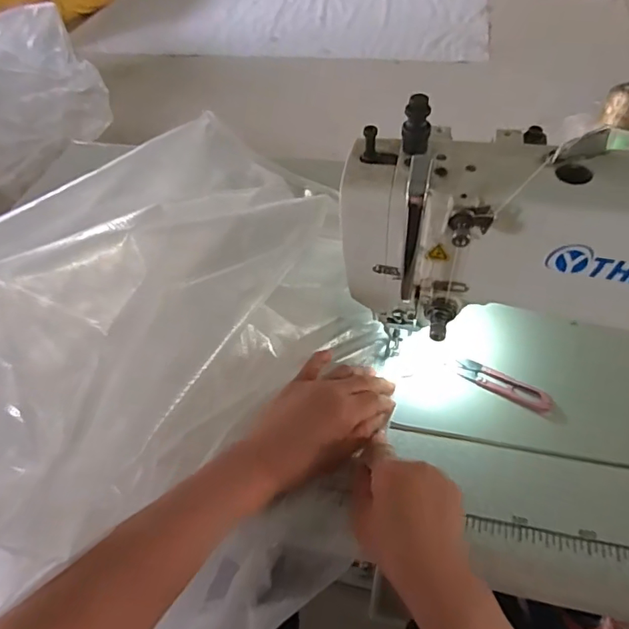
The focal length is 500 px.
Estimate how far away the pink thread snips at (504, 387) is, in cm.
48.5
